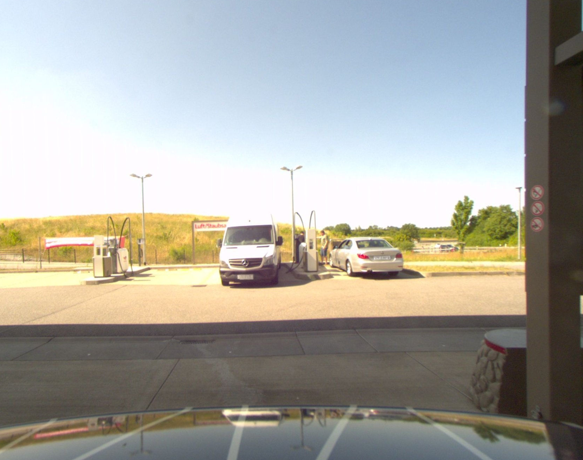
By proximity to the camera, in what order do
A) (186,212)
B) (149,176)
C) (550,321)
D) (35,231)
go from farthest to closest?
(186,212)
(35,231)
(149,176)
(550,321)

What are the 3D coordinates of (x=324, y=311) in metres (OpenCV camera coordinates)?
(0.69, 1.85, 7.31)

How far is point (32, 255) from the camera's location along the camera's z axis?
33694 millimetres

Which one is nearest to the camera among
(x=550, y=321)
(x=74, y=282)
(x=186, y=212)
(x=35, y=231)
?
(x=550, y=321)

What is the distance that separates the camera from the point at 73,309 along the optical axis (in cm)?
749

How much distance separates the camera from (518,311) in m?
7.47

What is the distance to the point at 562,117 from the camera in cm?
229

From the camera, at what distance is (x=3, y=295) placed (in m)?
9.50

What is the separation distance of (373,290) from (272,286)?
3178 millimetres

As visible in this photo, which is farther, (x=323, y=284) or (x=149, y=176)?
(x=149, y=176)

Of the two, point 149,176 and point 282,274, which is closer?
point 282,274

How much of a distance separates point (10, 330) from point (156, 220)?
46083 millimetres

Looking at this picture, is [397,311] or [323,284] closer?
[397,311]

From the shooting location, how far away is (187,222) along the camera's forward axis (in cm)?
5256

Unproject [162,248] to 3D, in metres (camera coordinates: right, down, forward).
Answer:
(-15.63, 2.25, 36.42)

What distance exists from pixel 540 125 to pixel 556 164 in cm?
29

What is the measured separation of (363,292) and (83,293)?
894 centimetres

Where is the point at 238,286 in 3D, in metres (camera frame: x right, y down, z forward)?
(-1.97, 2.05, 11.27)

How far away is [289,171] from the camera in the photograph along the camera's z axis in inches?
692

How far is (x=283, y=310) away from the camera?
294 inches

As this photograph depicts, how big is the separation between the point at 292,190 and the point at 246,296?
9389 millimetres

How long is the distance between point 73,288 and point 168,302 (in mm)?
4983

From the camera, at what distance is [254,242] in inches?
484
